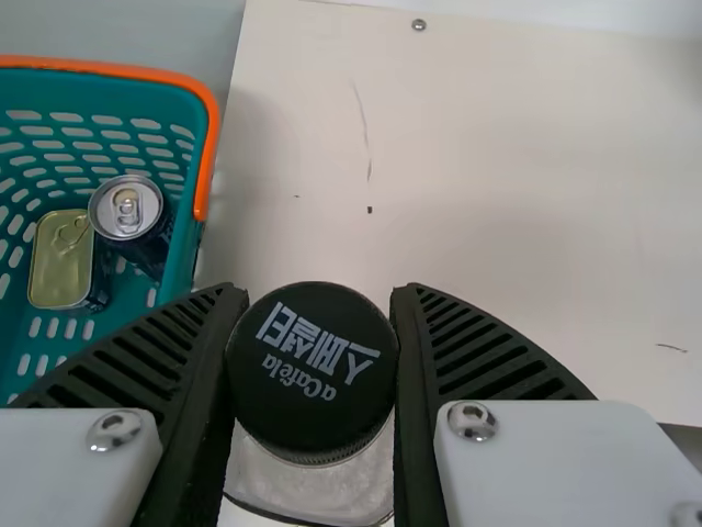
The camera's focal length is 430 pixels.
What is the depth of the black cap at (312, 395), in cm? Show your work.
Physical size ≈ 3.9 cm
Edges: (312, 282), (312, 463)
Apparent size = 463 - 282 = 181 px
Depth = focal length * physical size / apparent size = 430 * 3.9 / 181 = 9.3 cm
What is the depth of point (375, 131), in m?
0.37
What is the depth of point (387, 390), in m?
0.09
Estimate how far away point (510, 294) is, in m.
0.33
